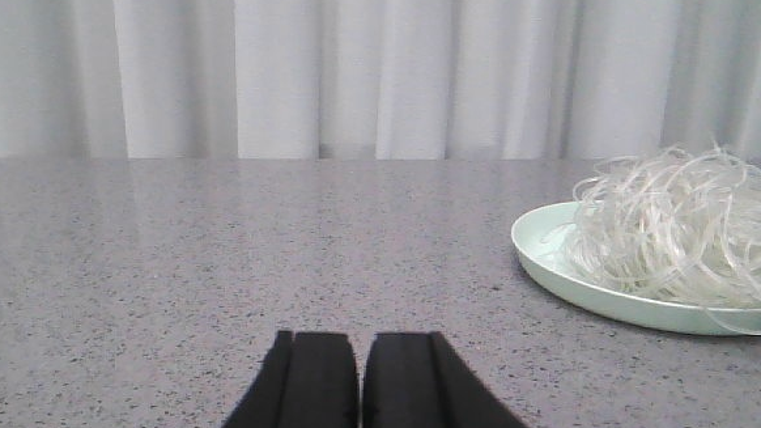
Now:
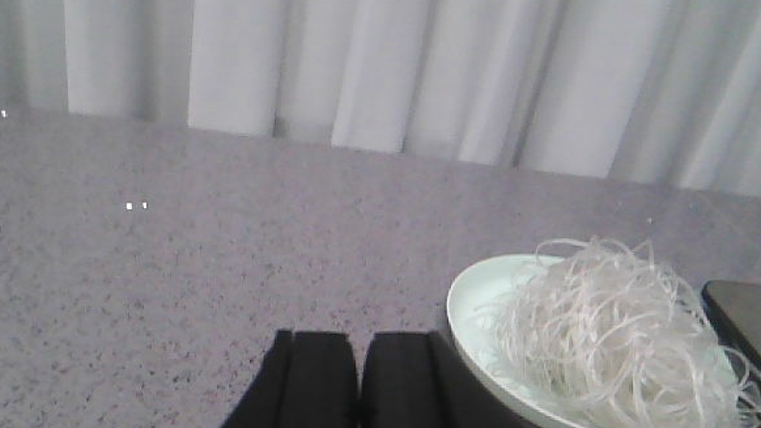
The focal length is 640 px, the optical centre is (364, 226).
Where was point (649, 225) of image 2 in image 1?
hidden
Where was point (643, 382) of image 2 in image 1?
[731, 241]
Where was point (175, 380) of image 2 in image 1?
[245, 312]
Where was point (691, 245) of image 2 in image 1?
hidden
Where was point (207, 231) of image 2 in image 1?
[264, 218]
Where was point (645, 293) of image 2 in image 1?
[714, 169]
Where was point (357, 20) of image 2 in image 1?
[386, 33]
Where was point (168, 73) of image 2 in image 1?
[215, 114]
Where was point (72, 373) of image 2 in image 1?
[145, 314]
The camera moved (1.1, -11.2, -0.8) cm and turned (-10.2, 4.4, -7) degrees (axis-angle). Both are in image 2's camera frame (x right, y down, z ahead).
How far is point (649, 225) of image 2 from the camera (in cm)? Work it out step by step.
In image 1: hidden, so can't triangulate
Estimated depth ≈ 64.0 cm
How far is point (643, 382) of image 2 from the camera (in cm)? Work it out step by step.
In image 1: (731, 241)
Lens distortion: small
With the camera's turn undone = (731, 241) rotated by (10.2, -4.4, 7) degrees = (673, 169)
Disparity in y = 169 − 382 = -213 px
Pixels from centre = 169 − 226 = -57 px
Depth = (focal length × move down − pixels from centre × move ahead) / disparity = (640 × (-11.2) − (-57) × (-0.8)) / (-213) = (-7168 − 45.6) / (-213) = -7213.6 / (-213) = 33.9 cm
